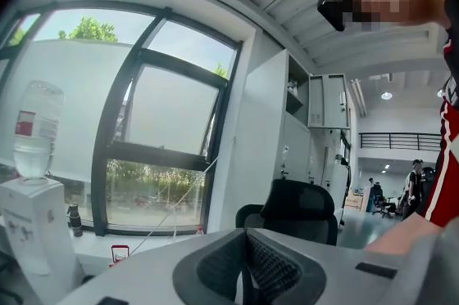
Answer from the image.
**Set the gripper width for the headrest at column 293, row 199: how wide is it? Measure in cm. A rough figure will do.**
17 centimetres

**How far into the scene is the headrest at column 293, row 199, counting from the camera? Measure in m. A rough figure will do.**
The depth is 0.50 metres.

